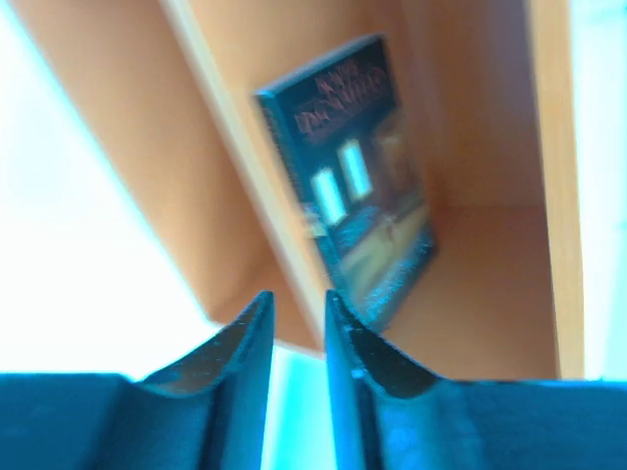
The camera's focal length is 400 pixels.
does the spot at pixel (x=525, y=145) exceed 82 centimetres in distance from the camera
no

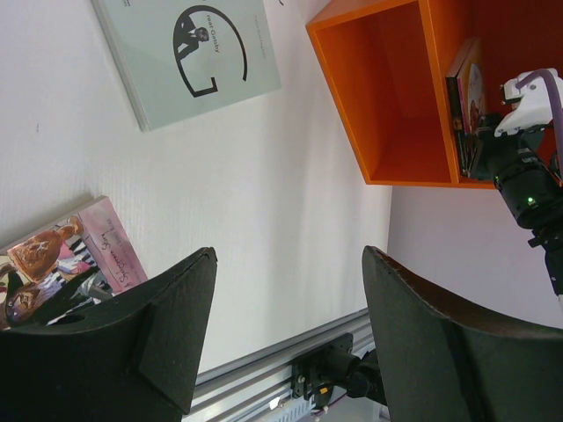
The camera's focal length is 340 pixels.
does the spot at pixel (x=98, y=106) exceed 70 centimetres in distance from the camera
no

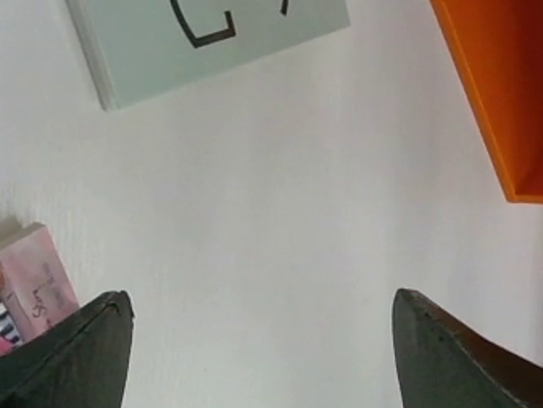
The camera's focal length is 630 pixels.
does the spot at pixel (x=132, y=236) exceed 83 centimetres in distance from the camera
no

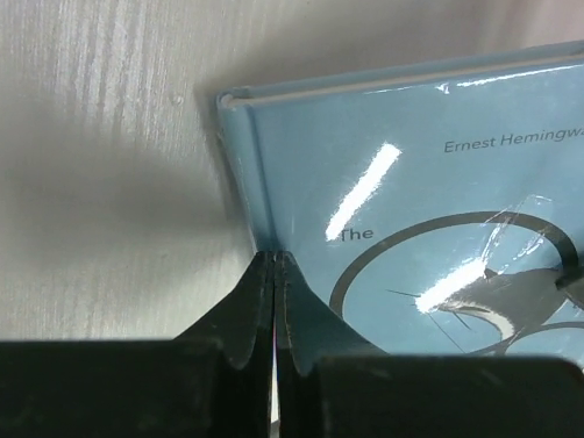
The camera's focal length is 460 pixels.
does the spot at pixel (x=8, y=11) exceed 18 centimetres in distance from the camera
no

